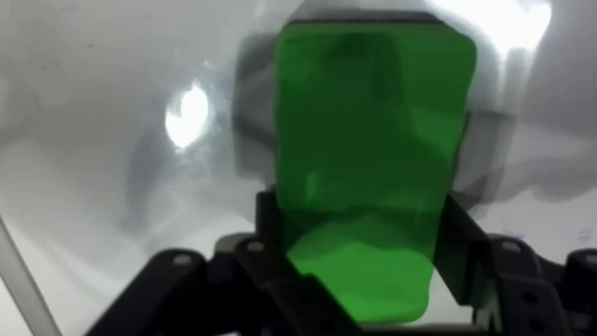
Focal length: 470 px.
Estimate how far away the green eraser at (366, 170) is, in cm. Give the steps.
Physical span: about 5.4 cm
Opposite edges: (276, 166), (454, 175)
Span in the image = sqrt((454 - 276)^2 + (175 - 166)^2) = 178 px
Depth = focal length * physical span / span in the image = 470 * 5.4 / 178 = 14.3 cm
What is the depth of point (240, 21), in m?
0.153
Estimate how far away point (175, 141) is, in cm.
17.4
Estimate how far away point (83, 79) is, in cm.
16.8
